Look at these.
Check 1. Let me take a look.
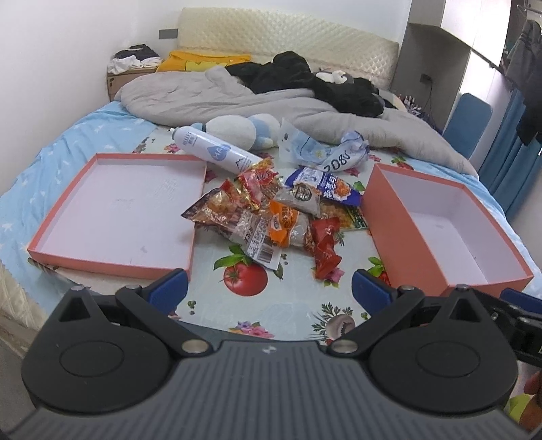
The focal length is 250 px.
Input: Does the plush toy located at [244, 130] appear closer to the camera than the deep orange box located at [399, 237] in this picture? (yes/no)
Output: no
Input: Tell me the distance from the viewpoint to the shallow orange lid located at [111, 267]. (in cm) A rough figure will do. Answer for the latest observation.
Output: Roughly 32 cm.
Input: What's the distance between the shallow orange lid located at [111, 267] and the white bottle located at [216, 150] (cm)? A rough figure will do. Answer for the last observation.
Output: Somewhere around 33 cm.
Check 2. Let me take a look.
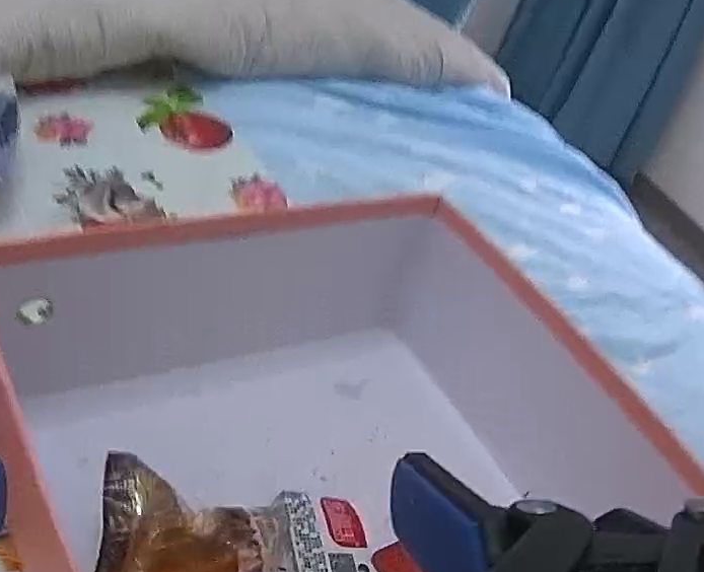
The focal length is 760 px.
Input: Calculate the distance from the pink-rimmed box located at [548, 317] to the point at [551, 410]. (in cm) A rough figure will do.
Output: It comes to 6 cm.
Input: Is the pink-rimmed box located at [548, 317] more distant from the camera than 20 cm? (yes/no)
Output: yes
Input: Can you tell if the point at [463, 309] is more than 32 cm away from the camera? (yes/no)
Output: yes
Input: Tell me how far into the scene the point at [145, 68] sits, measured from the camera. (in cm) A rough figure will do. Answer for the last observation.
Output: The camera is 75 cm from the point at [145, 68].
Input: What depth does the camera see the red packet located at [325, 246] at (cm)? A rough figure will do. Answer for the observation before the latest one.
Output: 43 cm, roughly.
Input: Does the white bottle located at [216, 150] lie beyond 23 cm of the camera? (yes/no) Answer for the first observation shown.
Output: yes
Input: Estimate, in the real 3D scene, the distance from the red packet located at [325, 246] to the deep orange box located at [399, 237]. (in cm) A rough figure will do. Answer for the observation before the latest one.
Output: Approximately 13 cm.
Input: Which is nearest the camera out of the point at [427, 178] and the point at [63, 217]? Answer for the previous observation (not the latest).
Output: The point at [63, 217], I think.
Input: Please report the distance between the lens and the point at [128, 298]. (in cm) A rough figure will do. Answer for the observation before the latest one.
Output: 8 cm or so.
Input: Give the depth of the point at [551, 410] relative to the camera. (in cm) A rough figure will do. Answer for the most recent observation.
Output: Depth: 44 cm.
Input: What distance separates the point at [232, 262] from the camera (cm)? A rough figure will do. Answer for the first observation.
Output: Roughly 40 cm from the viewpoint.
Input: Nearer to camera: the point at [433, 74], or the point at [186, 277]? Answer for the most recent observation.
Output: The closer one is the point at [186, 277].
